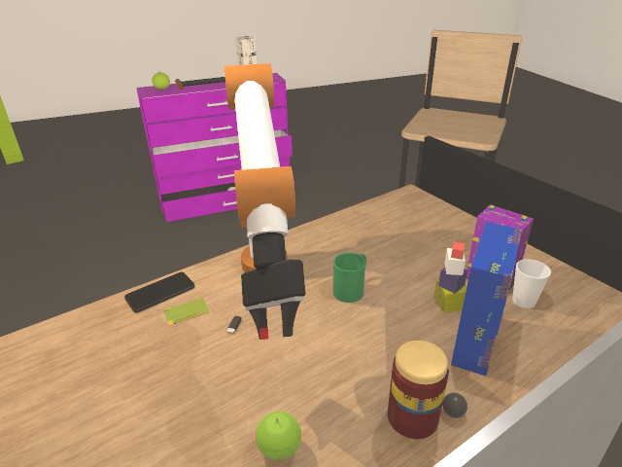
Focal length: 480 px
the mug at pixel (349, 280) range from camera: 100.2 cm.
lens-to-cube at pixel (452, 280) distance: 96.4 cm.
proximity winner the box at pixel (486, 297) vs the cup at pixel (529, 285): The box.
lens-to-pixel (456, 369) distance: 87.7 cm.
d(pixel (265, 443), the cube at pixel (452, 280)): 48.5 cm.
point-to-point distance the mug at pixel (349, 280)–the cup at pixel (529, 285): 36.2 cm.
